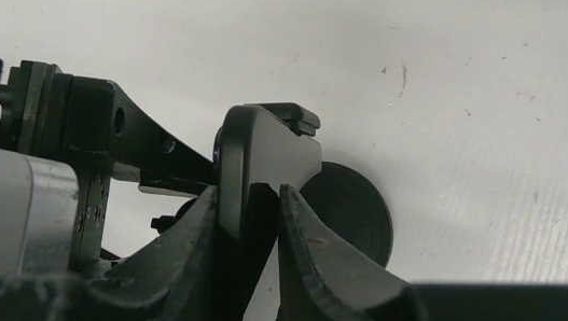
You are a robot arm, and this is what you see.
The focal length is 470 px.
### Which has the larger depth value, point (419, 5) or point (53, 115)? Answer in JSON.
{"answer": "point (419, 5)"}

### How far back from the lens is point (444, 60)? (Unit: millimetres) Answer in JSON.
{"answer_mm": 364}

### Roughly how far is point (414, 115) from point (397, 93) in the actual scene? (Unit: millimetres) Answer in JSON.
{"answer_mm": 23}

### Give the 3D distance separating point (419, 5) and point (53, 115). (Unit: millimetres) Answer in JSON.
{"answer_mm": 325}

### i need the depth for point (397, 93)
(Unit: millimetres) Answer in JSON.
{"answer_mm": 374}

